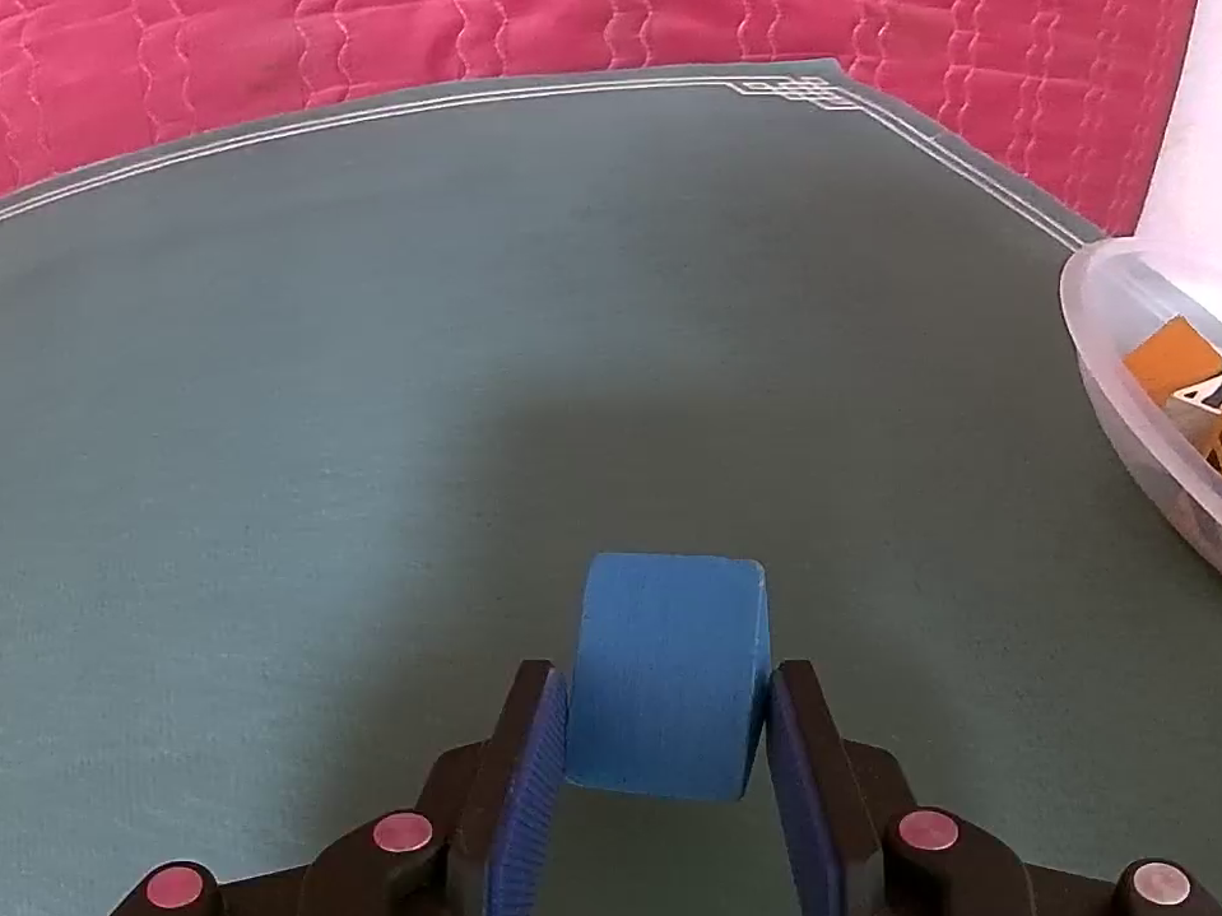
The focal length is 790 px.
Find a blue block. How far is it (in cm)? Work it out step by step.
Position in the image: (670, 637)
Opposite edges: (656, 796), (684, 555)
Size in pixels = √((684 − 656)² + (796 − 555)²) = 243 px
Real size ≈ 3.8 cm
Distance from the camera = focal length × real size / size in pixels = 790 × 3.8 / 243 = 12.4 cm
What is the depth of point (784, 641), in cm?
17.6
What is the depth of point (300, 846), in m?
0.13
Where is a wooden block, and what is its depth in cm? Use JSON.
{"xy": [1174, 356], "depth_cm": 25.0}
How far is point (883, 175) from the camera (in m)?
0.38
